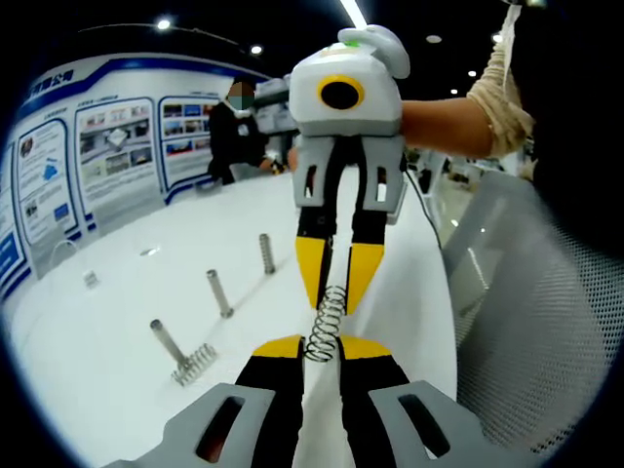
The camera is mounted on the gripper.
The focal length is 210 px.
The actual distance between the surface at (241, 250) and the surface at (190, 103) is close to 256.0 centimeters.
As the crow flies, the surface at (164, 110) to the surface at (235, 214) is 215.4 centimeters.
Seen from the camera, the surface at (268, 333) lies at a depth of 18.8 centimeters.
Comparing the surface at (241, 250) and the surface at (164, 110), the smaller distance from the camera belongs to the surface at (241, 250).
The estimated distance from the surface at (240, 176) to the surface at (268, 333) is 134.6 centimeters.
